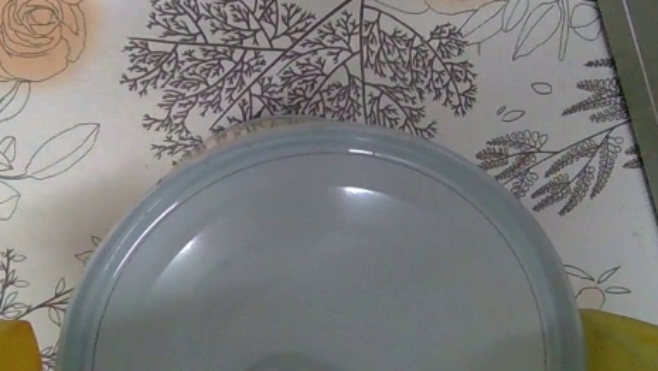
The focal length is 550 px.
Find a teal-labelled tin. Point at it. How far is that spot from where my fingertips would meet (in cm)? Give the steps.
Where the fingertips would meet: at (295, 343), depth ≈ 9.4 cm
Teal-labelled tin: at (326, 302), depth ≈ 8.0 cm
Forward = object depth - fingertip depth = 8.0 - 9.4 = -1.4 cm
Right of the fingertips ≈ 0.4 cm
Down from the fingertips ≈ -1.1 cm
Total distance = sqrt(forward^2 + right^2 + down^2) = sqrt((-1.4)^2 + 0.4^2 + (-1.1)^2) = 1.8 cm
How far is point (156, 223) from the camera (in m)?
0.079
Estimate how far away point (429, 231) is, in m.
0.080
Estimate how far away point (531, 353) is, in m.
0.081
